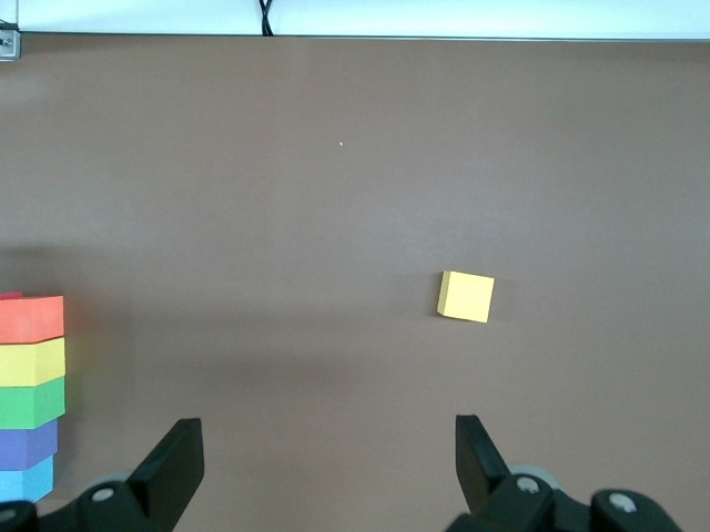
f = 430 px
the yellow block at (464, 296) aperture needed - 6.7 cm
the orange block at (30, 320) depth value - 60.3 cm
